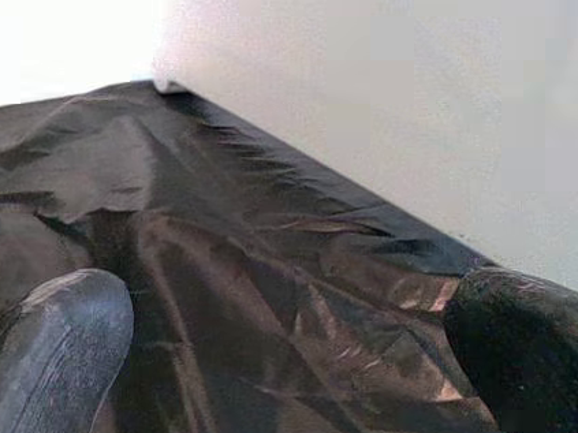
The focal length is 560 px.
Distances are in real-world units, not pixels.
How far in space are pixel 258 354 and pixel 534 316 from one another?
182mm

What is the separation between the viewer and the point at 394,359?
251 mm

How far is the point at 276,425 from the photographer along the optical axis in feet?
0.71

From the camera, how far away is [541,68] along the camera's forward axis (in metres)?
0.26

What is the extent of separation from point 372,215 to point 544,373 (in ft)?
0.94

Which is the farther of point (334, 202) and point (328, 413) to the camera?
point (334, 202)

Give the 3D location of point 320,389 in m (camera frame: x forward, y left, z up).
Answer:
(0.234, -0.013, -0.074)

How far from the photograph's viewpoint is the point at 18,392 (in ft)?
0.20

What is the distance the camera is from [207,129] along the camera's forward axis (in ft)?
1.58

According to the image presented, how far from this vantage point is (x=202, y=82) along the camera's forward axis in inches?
18.42

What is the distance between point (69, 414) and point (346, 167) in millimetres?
273

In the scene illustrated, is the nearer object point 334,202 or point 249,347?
point 249,347

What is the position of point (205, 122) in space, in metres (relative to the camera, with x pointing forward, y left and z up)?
(0.499, 0.075, 0.083)

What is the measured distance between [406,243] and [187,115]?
270 millimetres

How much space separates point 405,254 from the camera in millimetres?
325

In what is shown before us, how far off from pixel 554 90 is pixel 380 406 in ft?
0.51

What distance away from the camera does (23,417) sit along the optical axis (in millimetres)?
60

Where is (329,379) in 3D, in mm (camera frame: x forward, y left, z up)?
(238, -18, -70)

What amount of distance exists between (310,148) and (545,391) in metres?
0.28

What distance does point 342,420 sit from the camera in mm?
221
